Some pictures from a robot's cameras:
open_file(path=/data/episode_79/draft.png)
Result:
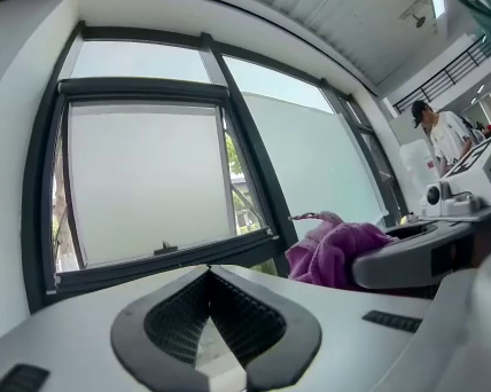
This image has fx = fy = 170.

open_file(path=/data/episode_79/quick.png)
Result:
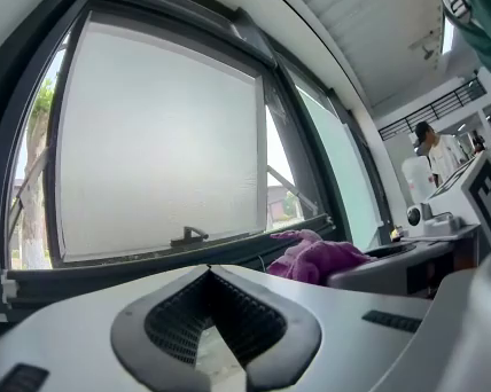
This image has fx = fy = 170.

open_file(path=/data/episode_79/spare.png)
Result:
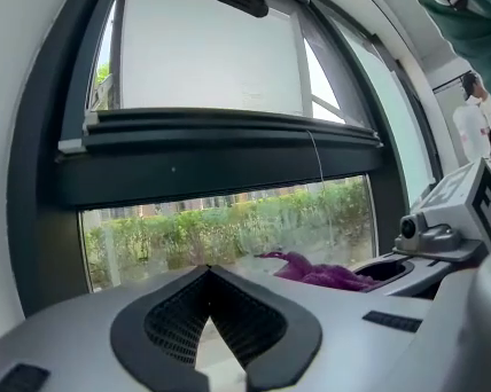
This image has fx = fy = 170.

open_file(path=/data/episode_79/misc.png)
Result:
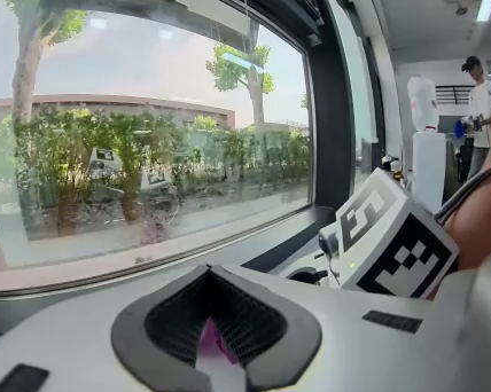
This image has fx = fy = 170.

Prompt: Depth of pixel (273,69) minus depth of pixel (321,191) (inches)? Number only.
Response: -7.1

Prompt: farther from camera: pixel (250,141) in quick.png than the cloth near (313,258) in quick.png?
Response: yes

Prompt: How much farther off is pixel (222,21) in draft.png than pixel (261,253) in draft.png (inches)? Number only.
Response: 9.9

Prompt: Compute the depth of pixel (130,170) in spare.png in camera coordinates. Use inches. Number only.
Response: 7.5

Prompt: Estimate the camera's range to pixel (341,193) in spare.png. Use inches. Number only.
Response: 22.1

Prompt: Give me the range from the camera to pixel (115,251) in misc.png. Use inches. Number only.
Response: 8.5

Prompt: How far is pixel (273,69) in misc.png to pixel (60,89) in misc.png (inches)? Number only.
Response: 19.6

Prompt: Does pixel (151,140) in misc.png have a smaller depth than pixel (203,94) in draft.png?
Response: yes

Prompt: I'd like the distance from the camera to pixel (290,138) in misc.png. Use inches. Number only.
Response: 20.0

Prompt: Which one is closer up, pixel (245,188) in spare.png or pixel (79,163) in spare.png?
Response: pixel (79,163) in spare.png

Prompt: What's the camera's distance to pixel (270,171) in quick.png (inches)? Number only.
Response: 31.8

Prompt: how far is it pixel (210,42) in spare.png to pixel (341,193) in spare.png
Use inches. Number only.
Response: 27.4

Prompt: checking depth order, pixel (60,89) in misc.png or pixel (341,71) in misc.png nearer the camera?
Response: pixel (60,89) in misc.png

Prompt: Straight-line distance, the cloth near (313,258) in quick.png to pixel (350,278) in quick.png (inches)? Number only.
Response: 1.1

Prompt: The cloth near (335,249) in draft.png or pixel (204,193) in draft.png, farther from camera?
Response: pixel (204,193) in draft.png

